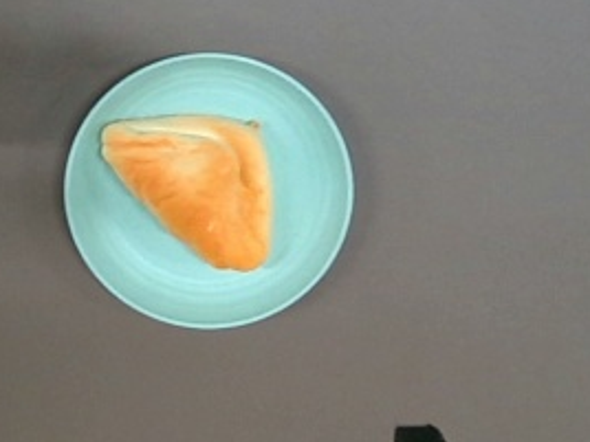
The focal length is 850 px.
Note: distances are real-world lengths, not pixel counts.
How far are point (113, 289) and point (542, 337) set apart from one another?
0.322m

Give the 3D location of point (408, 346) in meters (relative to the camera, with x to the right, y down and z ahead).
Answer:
(0.083, 0.092, 0.662)

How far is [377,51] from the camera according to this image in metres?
0.588

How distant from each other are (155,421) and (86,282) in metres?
0.124

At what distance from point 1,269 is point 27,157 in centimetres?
8.9

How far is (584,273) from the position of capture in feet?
2.152

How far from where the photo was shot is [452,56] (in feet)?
1.948

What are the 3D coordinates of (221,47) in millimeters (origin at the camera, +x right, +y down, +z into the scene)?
(-51, -120, 576)

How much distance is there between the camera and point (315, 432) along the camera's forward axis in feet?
2.227

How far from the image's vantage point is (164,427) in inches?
26.23

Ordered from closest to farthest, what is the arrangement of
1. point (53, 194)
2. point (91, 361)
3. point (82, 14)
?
point (82, 14) < point (53, 194) < point (91, 361)

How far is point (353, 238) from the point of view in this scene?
2.067 ft

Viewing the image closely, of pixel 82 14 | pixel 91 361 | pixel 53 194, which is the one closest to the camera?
pixel 82 14

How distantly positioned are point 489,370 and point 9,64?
421 millimetres

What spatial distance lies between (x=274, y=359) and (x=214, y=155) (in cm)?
18.0

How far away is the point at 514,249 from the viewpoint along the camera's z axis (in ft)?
2.116

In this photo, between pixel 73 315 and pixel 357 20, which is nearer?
pixel 357 20

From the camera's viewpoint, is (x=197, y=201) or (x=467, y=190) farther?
(x=467, y=190)

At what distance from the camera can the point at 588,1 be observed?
1.939ft

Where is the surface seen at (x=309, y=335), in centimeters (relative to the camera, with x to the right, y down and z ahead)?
(0.9, 8.4, 65.2)

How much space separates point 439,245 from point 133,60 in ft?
0.849

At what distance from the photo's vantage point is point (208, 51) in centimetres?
57.6

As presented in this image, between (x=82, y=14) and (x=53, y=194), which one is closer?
(x=82, y=14)
